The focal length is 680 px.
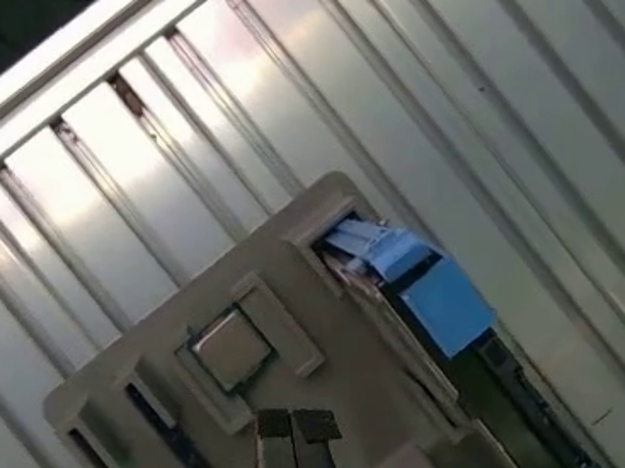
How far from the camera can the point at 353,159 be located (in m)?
0.38

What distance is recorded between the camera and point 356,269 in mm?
245

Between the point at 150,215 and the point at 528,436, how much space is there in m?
0.22

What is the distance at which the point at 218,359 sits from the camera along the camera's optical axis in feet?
1.17

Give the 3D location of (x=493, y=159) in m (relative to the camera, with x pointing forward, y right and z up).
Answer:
(0.389, 0.101, 0.043)

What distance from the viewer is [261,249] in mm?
365

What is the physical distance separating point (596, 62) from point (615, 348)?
0.532 ft

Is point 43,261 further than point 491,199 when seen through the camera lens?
No

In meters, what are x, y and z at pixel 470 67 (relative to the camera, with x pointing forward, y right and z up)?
(0.387, 0.090, 0.095)

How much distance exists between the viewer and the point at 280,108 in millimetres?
371

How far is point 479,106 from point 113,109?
204 millimetres

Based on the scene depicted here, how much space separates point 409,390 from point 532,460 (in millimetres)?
148

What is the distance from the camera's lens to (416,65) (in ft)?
1.25

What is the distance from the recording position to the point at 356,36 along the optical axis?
377 mm

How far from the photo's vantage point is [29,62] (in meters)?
0.35

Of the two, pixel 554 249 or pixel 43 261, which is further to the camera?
pixel 554 249

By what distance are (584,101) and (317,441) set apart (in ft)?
1.02

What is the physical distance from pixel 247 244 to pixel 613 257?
20.9cm

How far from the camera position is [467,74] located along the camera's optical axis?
1.271ft

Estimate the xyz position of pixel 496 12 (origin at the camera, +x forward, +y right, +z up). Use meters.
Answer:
(0.384, 0.104, 0.125)
